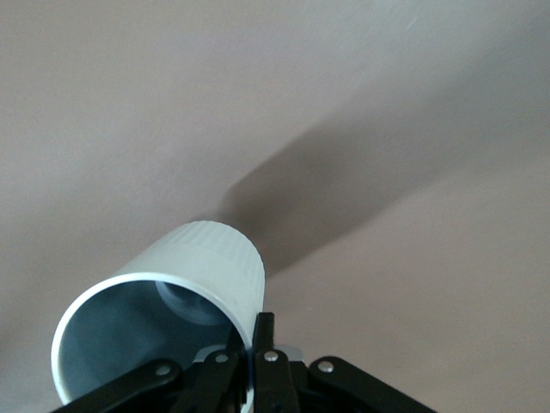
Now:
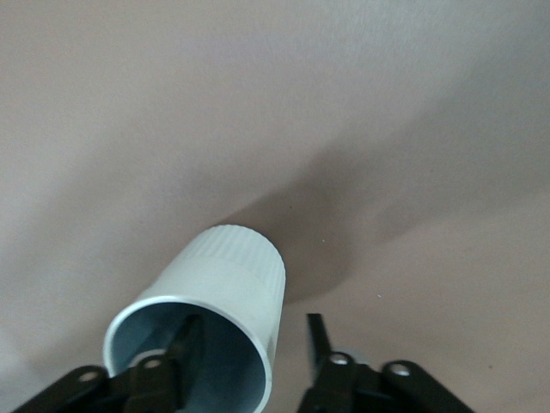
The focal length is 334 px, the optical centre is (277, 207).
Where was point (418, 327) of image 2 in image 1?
[345, 332]
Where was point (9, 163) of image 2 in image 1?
[1, 191]
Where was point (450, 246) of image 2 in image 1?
[369, 269]
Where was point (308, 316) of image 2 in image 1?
on the gripper
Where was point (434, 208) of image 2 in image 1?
[355, 239]
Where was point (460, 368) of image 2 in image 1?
[380, 366]
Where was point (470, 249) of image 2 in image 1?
[384, 272]
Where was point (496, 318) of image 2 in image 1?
[407, 327]
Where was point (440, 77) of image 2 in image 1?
[356, 137]
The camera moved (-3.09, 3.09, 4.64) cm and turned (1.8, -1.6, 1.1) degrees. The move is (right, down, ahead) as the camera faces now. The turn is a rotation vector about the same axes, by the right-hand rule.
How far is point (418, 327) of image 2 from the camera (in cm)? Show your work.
Match in image 1: (345, 332)
Lens distortion: small
With the camera's turn undone = (345, 332) rotated by (-1.8, 1.6, -1.1) degrees = (358, 343)
Parallax in x = 358 - 418 = -60 px
Pixels from centre = 358 - 277 = 81 px
Depth = (focal length × move right - pixels from centre × move ahead) / parallax = (334 × (-3.09) - 81 × 4.64) / (-60) = (-1032.06 - 375.84) / (-60) = -1407.9 / (-60) = 23.5 cm
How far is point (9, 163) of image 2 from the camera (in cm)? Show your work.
Match in image 1: (1, 191)
Lens distortion: small
With the camera's turn undone = (1, 191) rotated by (-1.8, 1.6, -1.1) degrees = (16, 207)
Parallax in y = 207 - 163 = 44 px
Pixels from centre = 207 - 207 = 0 px
Depth = (focal length × move down - pixels from centre × move ahead) / parallax = (334 × 3.09 - 0 × 4.64) / 44 = (1032.06 - 0) / 44 = 1032.06 / 44 = 23.5 cm
